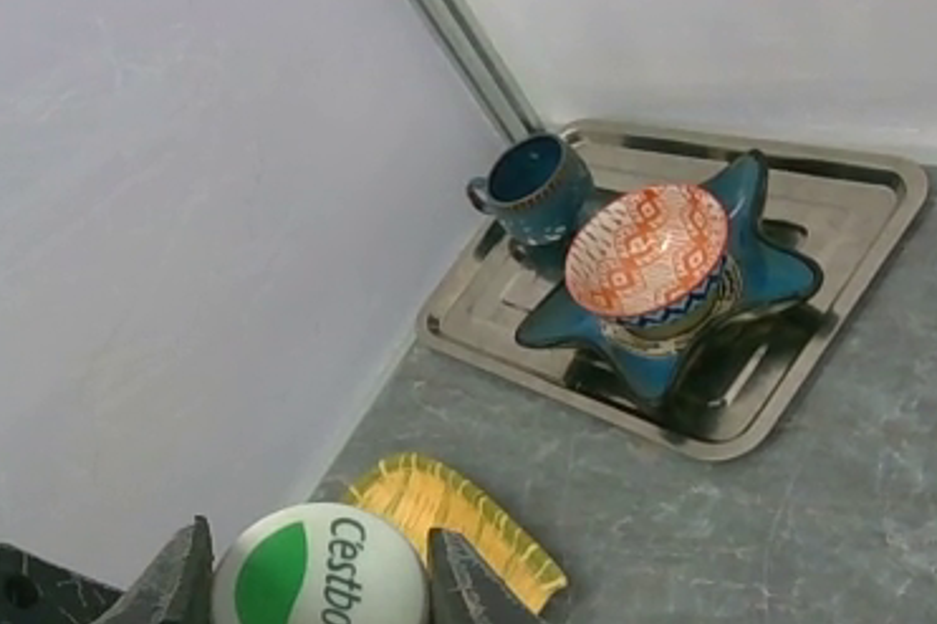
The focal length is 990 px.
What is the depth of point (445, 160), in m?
0.94
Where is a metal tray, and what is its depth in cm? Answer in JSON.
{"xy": [844, 208], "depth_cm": 69.3}
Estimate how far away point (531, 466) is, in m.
0.74
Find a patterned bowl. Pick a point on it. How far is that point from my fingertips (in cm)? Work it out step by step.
Where the fingertips would meet: at (325, 552), depth ≈ 14.9 cm
Patterned bowl: at (650, 258), depth ≈ 70.8 cm
Forward = object depth − fingertip depth = 70.8 − 14.9 = 55.9 cm
Right of the fingertips ≈ 22.6 cm
Down from the fingertips ≈ -13.2 cm
Distance = √(forward² + right² + down²) = √(55.9² + 22.6² + (-13.2)²) = 61.7 cm
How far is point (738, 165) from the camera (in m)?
0.71
